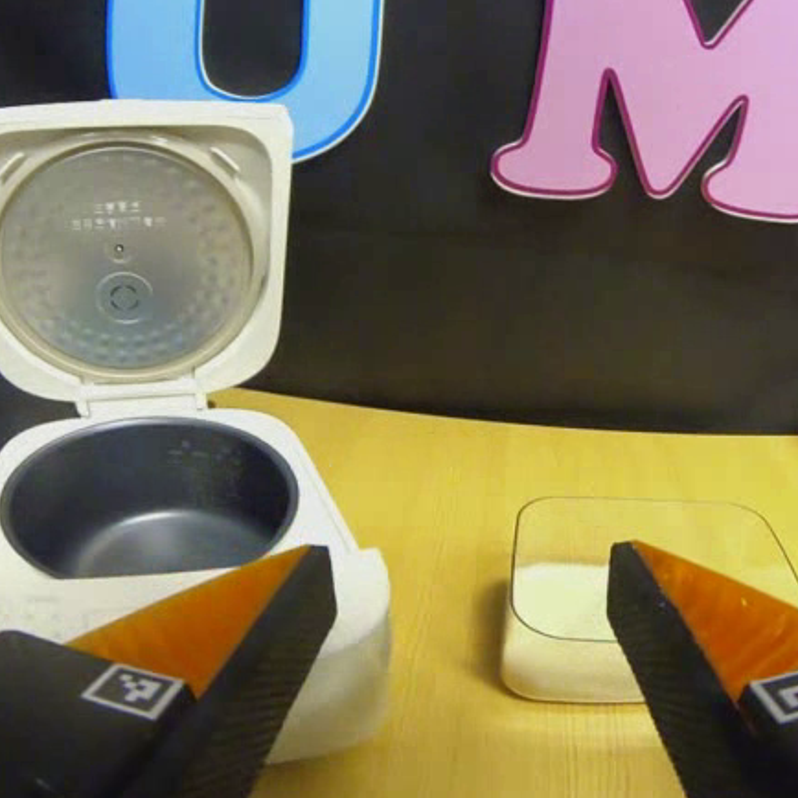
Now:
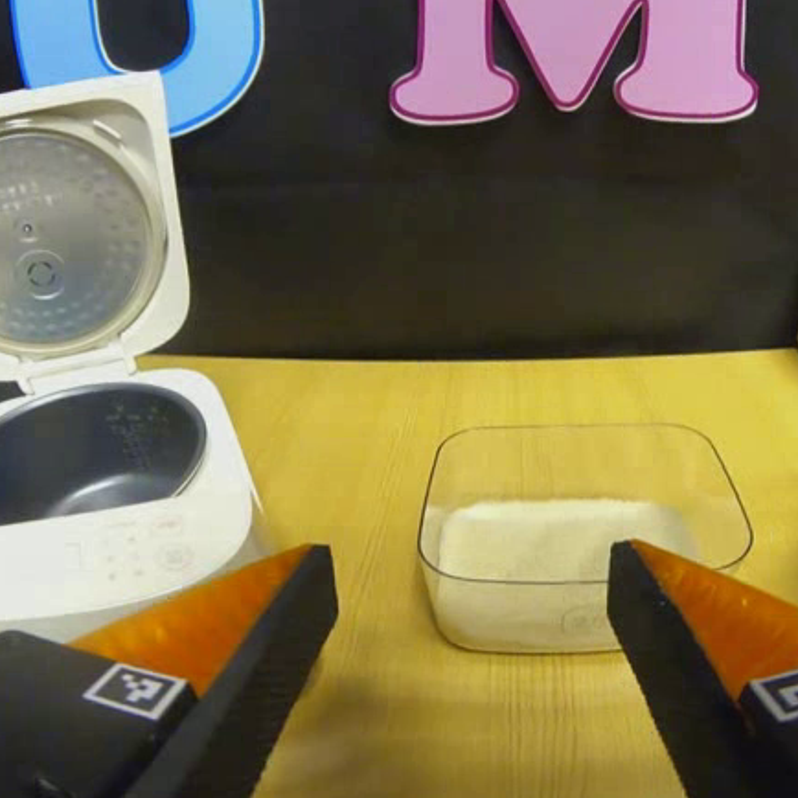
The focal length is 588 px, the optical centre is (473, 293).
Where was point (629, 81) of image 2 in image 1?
[718, 176]
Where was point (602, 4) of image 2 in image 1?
[707, 98]
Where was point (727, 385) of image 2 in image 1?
[755, 465]
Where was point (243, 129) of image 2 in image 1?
[335, 171]
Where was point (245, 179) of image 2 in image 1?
[324, 220]
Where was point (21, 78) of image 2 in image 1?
[108, 79]
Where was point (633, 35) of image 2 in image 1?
[729, 132]
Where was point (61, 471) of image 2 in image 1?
[112, 499]
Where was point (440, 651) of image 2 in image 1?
[499, 699]
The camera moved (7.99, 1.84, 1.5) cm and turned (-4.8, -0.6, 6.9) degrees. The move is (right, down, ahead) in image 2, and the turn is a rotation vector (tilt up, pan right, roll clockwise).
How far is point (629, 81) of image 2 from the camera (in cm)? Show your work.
Match in image 1: (718, 176)
Lens distortion: too large to triangulate
Estimated depth ≈ 49.4 cm
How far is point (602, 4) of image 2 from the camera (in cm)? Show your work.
Match in image 1: (707, 98)
Lens distortion: too large to triangulate
Estimated depth ≈ 45.3 cm
